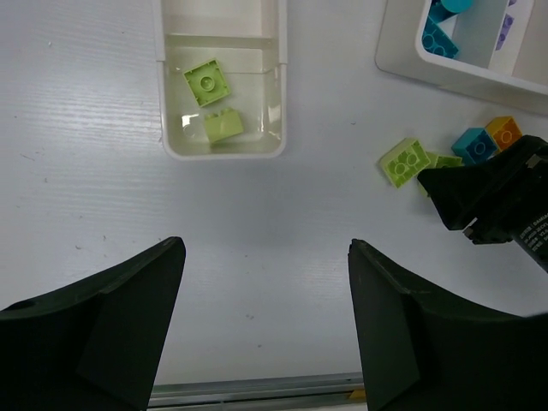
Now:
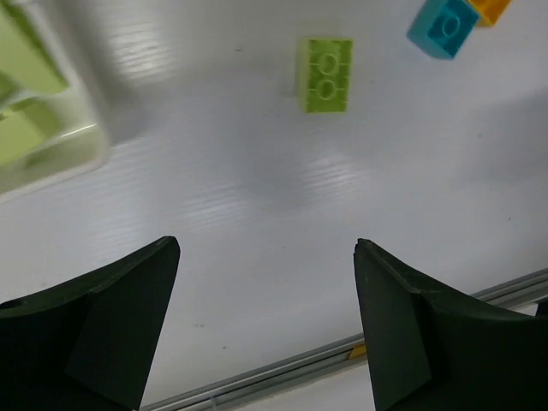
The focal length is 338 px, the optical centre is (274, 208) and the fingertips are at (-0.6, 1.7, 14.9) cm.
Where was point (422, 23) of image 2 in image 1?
[462, 143]
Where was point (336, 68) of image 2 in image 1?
[415, 163]
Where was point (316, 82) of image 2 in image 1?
[396, 163]
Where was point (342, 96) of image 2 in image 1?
[407, 176]
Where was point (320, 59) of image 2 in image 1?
[409, 155]
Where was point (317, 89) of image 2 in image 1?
[395, 167]
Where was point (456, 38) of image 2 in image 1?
[483, 156]
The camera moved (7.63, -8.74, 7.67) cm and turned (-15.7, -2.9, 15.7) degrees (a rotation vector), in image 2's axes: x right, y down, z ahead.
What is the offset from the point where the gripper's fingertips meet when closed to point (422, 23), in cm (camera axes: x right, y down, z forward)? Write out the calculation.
In image 1: (462, 143)
Lens distortion: small
With the camera's turn undone = (462, 143) rotated by (15.7, 2.9, -15.7) degrees = (468, -26)
Shift in y = -26 - 23 = -49 px
Pixels from centre = -26 - 208 = -234 px
Depth = (focal length * move down - pixels from centre * move ahead) / shift = (338 * (-8.74) - (-234) * 7.67) / (-49) = (-2954.12 - (-1794.78)) / (-49) = -1159.34 / (-49) = 23.7 cm
Right of the camera ≈ 10.6 cm
Down from the camera ≈ -13.2 cm
Offset = (right, down, depth) - fingertips = (10.6, -13.2, 23.7) - (-0.6, 1.7, 14.9) = (11.2, -14.9, 8.8) cm
Would closing now pinch that exact spot? no
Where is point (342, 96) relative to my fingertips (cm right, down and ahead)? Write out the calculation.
In image 1: (407, 176)
Lens distortion: small
With the camera's turn undone = (407, 176) rotated by (15.7, 2.9, -15.7) degrees = (411, 34)
Shift in x = 411 - 342 = 69 px
Pixels from centre = 411 - 274 = 137 px
Depth = (focal length * move right - pixels from centre * move ahead) / shift = (338 * 7.63 - 137 * 7.67) / 69 = (2578.94 - 1050.79) / 69 = 1528.15 / 69 = 22.1 cm
Right of the camera = (x - centre x) * depth / focal length = (342 - 274) * 22.1 / 338 = 4.4 cm
Down from the camera = (y - centre y) * depth / focal length = (96 - 208) * 22.1 / 338 = -7.3 cm
Offset = (right, down, depth) - fingertips = (4.4, -7.3, 22.1) - (-0.6, 1.7, 14.9) = (5.0, -9.0, 7.2) cm
Would closing now pinch that exact spot? no
